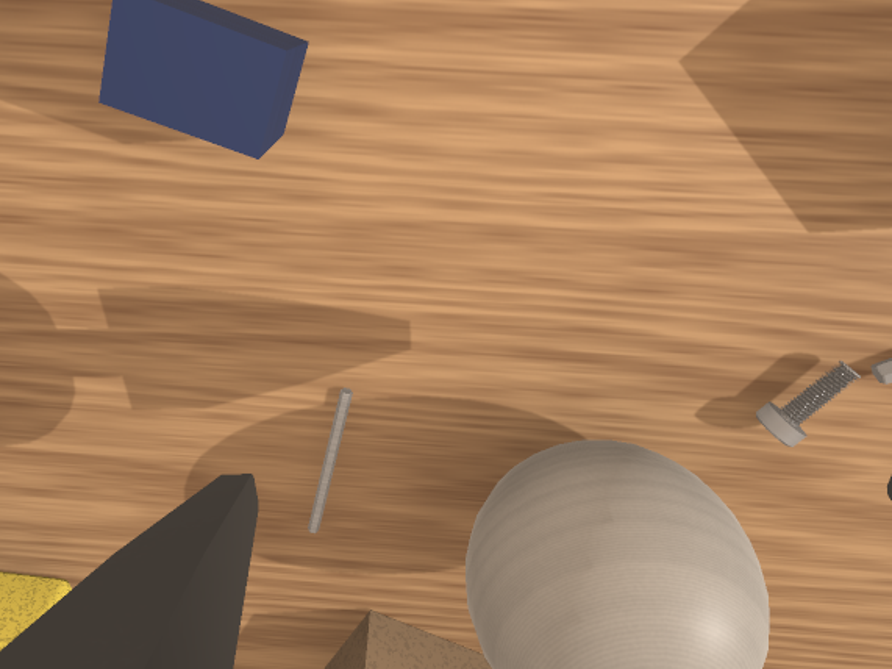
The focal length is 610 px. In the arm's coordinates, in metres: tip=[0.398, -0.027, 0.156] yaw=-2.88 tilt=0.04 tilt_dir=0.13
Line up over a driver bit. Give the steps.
Driver bit: pixel (330, 458)
Where the gripper would land: (520, 319)
Gap right in the picture ≈ -0.052 m
Gap up in the picture ≈ -0.043 m
Picture right, in the arm's axes = (cos(yaw), sin(yaw)) = (cos(-2.88), sin(-2.88)) = (-0.966, -0.259)
Picture up, in the arm's axes = (-sin(yaw), cos(yaw)) = (0.259, -0.966)
Move = gap right · picture right + gap up · picture up = -0.052 · (-0.966, -0.259) + (-0.043) · (0.259, -0.966) = (0.039, 0.055) m
New position = tip + move = (0.398, -0.027) + (0.039, 0.055) = (0.437, 0.028) m
Length of the move = √(0.039² + 0.055²) = 0.067 m
Already lined up (within 0.02 m)? 0.067 ≥ 0.02, so no
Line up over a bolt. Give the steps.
Bolt: pixel (805, 405)
Where the gripper would land: (520, 319)
Gap right in the picture ≈ 0.071 m
Gap up in the picture ≈ -0.022 m
Picture right, in the arm's axes = (cos(yaw), sin(yaw)) = (cos(-2.88), sin(-2.88)) = (-0.966, -0.259)
Picture up, in the arm's axes = (-sin(yaw), cos(yaw)) = (0.259, -0.966)
Move = gap right · picture right + gap up · picture up = 0.071 · (-0.966, -0.259) + (-0.022) · (0.259, -0.966) = (-0.074, 0.003) m
New position = tip + move = (0.398, -0.027) + (-0.074, 0.003) = (0.324, -0.024) m
Length of the move = √((-0.074)² + 0.003²) = 0.074 m
Already lined up (within 0.02 m)? 0.074 ≥ 0.02, so no
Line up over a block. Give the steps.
Block: pixel (200, 69)
Where the gripper would land: (520, 319)
Gap right in the picture ≈ -0.063 m
Gap up in the picture ≈ 0.065 m
Picture right, in the arm's axes = (cos(yaw), sin(yaw)) = (cos(-2.88), sin(-2.88)) = (-0.966, -0.259)
Picture up, in the arm's axes = (-sin(yaw), cos(yaw)) = (0.259, -0.966)
Move = gap right · picture right + gap up · picture up = -0.063 · (-0.966, -0.259) + 0.065 · (0.259, -0.966) = (0.078, -0.046) m
New position = tip + move = (0.398, -0.027) + (0.078, -0.046) = (0.476, -0.073) m
Length of the move = √(0.078² + (-0.046)²) = 0.091 m
Already lined up (within 0.02 m)? 0.091 ≥ 0.02, so no
